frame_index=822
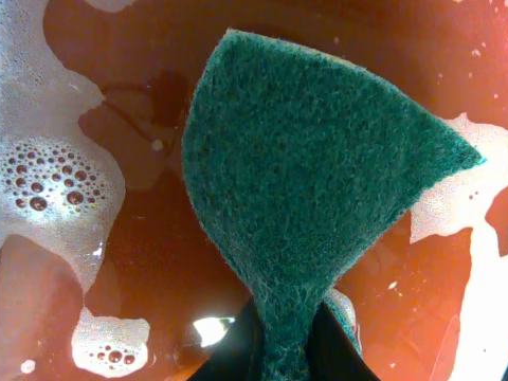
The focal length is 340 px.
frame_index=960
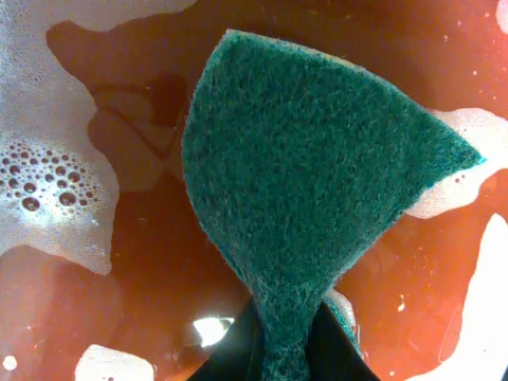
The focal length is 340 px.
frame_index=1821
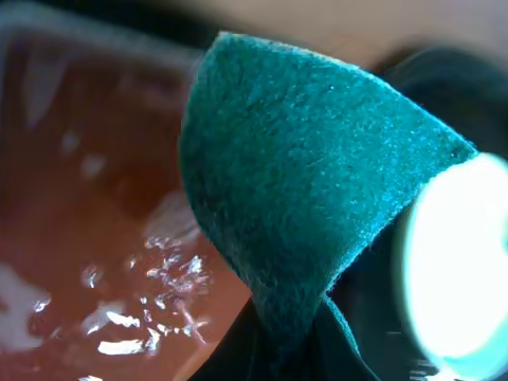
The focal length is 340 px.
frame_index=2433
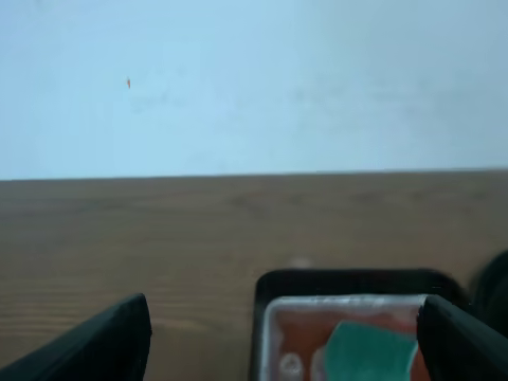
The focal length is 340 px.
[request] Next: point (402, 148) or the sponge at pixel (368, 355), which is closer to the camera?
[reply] sponge at pixel (368, 355)
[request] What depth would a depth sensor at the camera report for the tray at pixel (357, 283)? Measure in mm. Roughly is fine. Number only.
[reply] 326
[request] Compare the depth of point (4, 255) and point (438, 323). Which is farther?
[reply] point (4, 255)
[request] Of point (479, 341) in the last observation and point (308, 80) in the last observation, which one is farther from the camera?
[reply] point (308, 80) in the last observation
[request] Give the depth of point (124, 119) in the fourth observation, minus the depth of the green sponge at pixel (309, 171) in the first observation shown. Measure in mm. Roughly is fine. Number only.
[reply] 502
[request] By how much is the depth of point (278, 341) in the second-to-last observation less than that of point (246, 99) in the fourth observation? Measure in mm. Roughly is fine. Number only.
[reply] 488
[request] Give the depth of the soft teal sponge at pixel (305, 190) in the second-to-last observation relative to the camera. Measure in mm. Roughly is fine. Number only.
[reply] 72
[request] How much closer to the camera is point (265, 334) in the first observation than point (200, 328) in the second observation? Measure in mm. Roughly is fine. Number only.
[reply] 22
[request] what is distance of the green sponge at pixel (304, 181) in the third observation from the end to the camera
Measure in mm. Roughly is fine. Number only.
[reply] 76
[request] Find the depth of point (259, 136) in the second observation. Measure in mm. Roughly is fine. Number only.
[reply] 76
